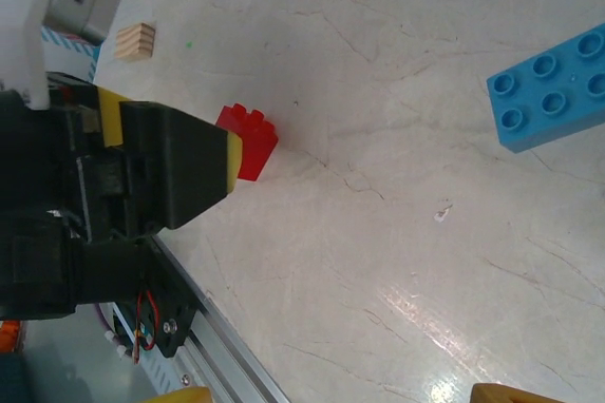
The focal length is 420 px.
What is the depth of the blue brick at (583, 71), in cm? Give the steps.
Actual size ≈ 3.5 cm
Opposite edges: (572, 38), (601, 123)
Size in the image = sqrt((601 - 572)^2 + (123 - 38)^2) = 90 px
Depth = focal length * actual size / size in the image = 420 * 3.5 / 90 = 16.3 cm
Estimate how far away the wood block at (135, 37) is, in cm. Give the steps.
Actual size ≈ 3.7 cm
Opposite edges: (132, 60), (137, 23)
Size in the image = sqrt((137 - 132)^2 + (60 - 23)^2) = 37 px
Depth = focal length * actual size / size in the image = 420 * 3.7 / 37 = 42.0 cm
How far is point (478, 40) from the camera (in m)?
0.204
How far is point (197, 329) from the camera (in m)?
0.363
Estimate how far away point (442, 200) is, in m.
0.215
